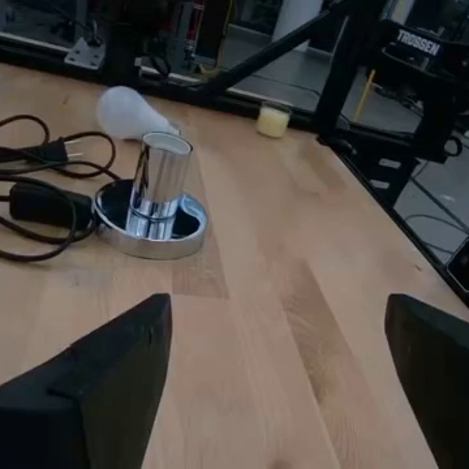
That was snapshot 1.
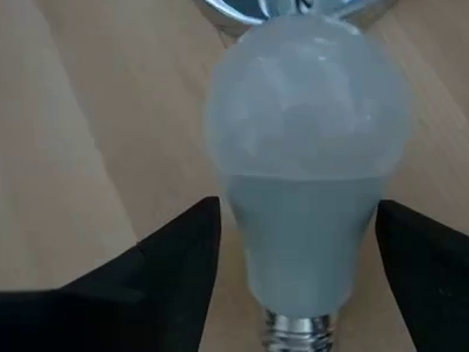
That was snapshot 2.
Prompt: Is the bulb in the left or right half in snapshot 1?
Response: left

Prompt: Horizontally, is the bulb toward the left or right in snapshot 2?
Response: right

